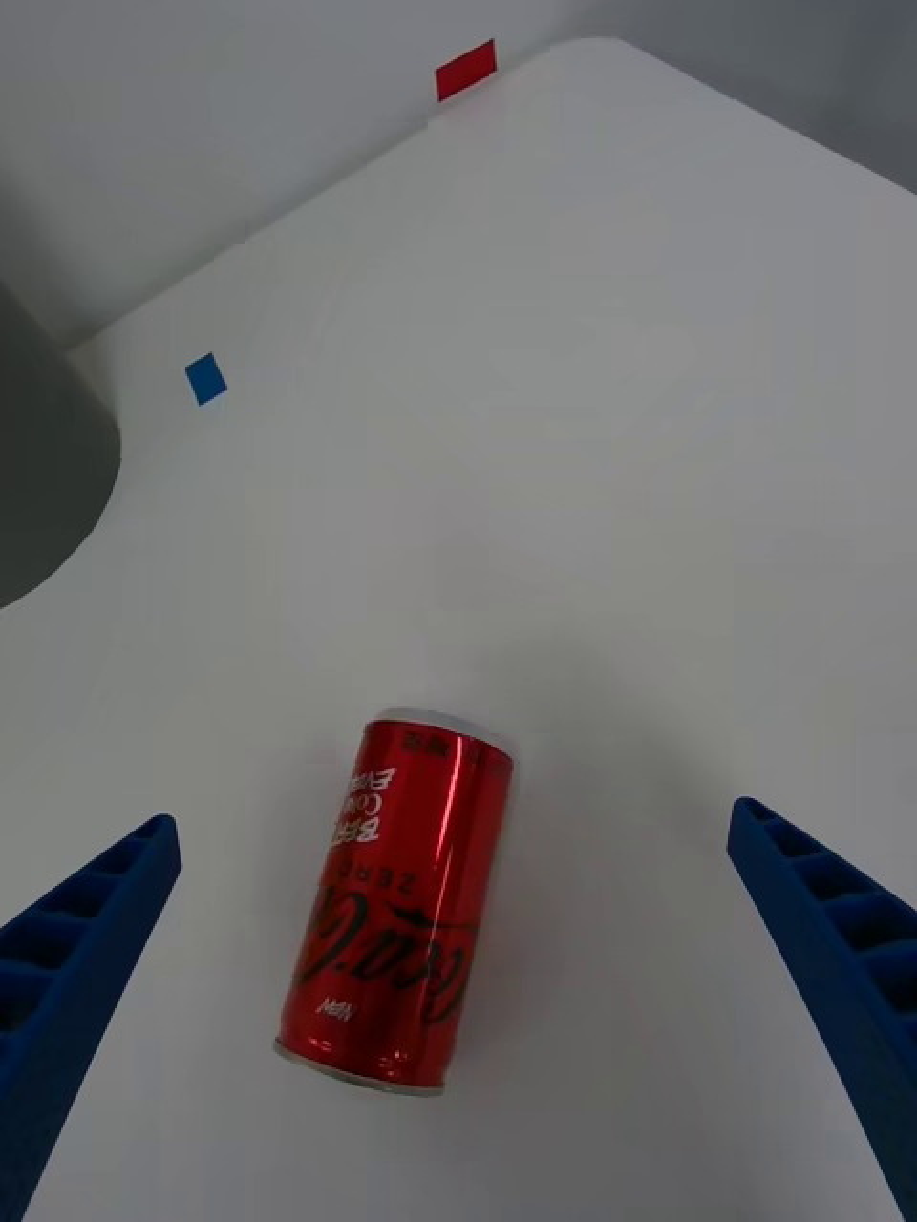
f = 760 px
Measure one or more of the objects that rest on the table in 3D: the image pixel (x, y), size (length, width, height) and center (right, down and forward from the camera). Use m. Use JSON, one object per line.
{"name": "red soda can", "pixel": [381, 976], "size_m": [0.117, 0.049, 0.051], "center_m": [-0.013, 0.083, 0.241]}

